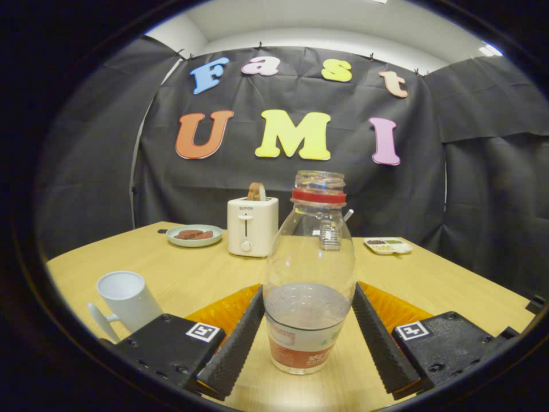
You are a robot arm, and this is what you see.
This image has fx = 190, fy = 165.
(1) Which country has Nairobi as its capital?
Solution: Kenya
(2) Hey, which is nearer the camera, the white toaster at <251, 225> or pixel <378, 116>?
Solution: the white toaster at <251, 225>
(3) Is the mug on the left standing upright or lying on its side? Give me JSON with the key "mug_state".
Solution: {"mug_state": "upright"}
(4) What's the camera-distance offset of pixel <203, 193> beyond pixel <289, 308> in millimeters?
Solution: 760 mm
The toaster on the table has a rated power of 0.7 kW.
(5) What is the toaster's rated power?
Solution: 0.7 kW
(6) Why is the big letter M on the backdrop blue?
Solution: It isn't blue; the M is yellow.
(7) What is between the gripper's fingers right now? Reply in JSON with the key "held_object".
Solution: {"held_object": "clear plastic bottle"}
